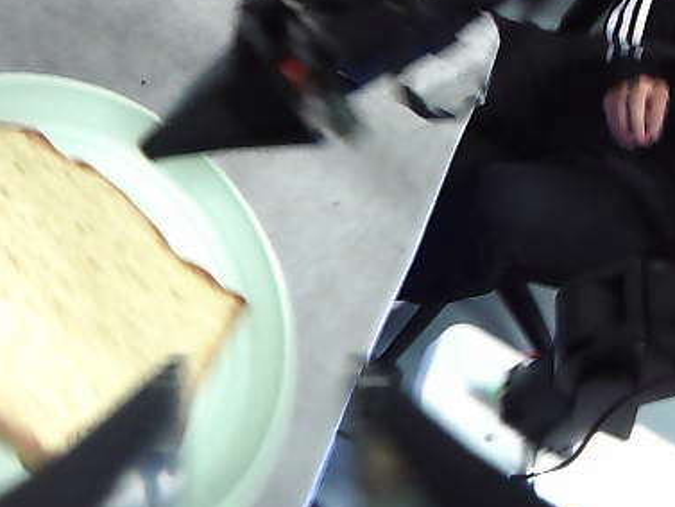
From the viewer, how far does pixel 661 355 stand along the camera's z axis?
1.579 ft

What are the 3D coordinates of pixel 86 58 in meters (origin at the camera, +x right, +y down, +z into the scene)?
(-0.189, -0.147, 0.595)

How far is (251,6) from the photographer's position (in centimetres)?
30.4

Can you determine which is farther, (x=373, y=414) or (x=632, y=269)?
(x=632, y=269)

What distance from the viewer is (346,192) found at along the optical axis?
64.3 centimetres

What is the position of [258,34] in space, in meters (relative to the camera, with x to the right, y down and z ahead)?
(-0.029, -0.082, 0.300)

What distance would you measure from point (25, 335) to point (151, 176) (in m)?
0.098

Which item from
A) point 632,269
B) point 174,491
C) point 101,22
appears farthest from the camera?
point 101,22

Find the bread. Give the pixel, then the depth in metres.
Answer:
[31, 280], 0.267 metres

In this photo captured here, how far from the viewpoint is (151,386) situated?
115 millimetres

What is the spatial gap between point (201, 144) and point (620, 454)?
429mm

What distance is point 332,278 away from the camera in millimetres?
592

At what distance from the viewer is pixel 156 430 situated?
0.331 feet

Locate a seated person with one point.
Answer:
(649, 110)

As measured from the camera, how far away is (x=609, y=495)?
0.585m

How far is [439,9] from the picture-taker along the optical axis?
28.3 centimetres

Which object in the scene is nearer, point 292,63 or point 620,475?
point 292,63

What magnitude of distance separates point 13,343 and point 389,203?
43.3 cm

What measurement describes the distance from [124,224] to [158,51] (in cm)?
37.6
